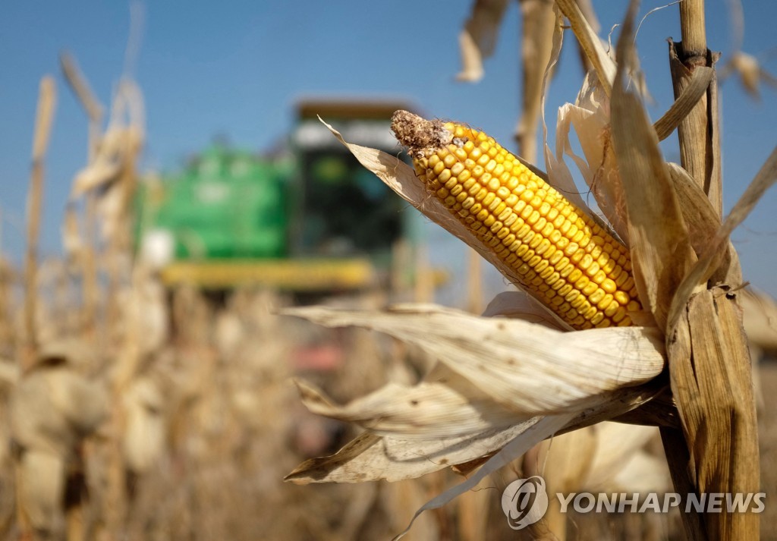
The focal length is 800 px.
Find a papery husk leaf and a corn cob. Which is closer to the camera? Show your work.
Papery husk leaf: at (516, 355), depth ≈ 40.0 cm
Corn cob: at (524, 223), depth ≈ 44.2 cm
Depths: 40.0 < 44.2
Closer to the camera: papery husk leaf
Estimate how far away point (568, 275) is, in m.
0.437
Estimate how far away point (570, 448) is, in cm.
63.6
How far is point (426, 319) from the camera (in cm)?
40.0
